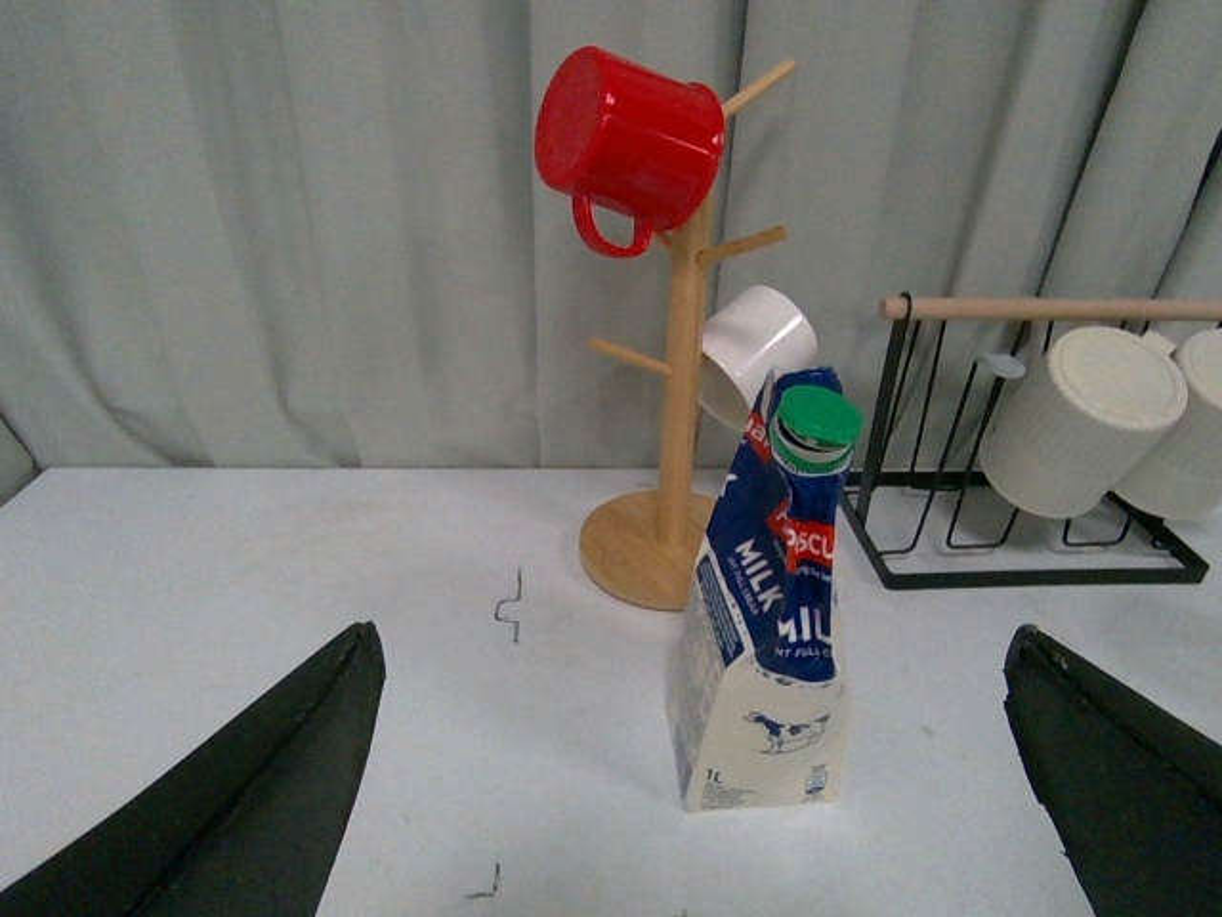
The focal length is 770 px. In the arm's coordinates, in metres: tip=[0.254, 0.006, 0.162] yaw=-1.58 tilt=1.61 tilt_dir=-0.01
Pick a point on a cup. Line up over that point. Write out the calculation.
Cup: pixel (631, 138)
Where the gripper would land: below the picture
Error right in the picture ≈ -0.002 m
Error up in the picture ≈ 0.293 m
Picture right, in the arm's axes = (cos(yaw), sin(yaw)) = (cos(-1.58), sin(-1.58)) = (-0.009, -1.000)
Picture up, in the arm's axes = (-sin(yaw), cos(yaw)) = (1.000, -0.009)
Move = error right · picture right + error up · picture up = -0.002 · (-0.009, -1.000) + 0.293 · (1.000, -0.009) = (0.293, -0.001) m
Target = tip + move = (0.254, 0.006) + (0.293, -0.001) = (0.547, 0.005) m
Distance to move = √(0.293² + (-0.001)²) = 0.293 m
Lined up to begin with (within 0.02 m)? 0.293 ≥ 0.02, so no
